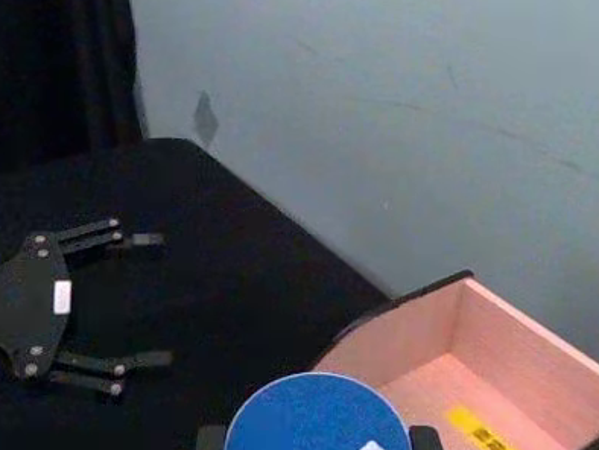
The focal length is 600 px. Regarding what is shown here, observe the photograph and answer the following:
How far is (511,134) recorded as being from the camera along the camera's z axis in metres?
0.385

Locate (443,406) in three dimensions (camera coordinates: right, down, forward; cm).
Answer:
(7.7, 9.8, 31.8)

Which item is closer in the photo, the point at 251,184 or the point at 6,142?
the point at 251,184

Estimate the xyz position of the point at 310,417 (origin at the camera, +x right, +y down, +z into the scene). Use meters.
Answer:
(0.003, 0.050, 0.153)

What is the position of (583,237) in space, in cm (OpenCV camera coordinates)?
(17.1, 0.8, 36.3)

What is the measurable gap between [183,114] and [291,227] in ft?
0.956

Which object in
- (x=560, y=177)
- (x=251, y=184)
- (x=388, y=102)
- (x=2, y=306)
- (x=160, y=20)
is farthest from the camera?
(x=160, y=20)

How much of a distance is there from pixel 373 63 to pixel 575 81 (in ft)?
0.566

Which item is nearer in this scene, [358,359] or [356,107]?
[358,359]

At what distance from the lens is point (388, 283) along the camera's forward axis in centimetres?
54.3

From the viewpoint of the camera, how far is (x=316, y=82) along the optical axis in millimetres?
545

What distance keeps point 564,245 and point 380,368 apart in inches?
5.85

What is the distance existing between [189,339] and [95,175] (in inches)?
13.10

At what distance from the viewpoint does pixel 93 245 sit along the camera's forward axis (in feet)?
1.117

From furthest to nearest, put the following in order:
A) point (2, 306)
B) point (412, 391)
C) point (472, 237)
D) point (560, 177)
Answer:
point (472, 237)
point (560, 177)
point (412, 391)
point (2, 306)

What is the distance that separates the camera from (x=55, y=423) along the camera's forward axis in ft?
1.335

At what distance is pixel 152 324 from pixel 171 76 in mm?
435

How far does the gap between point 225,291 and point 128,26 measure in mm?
513

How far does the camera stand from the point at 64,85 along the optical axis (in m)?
0.867

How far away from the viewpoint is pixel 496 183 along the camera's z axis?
0.407 m

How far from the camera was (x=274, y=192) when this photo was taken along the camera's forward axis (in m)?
0.676

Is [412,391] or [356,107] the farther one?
[356,107]

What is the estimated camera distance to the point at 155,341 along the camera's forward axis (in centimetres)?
48.1
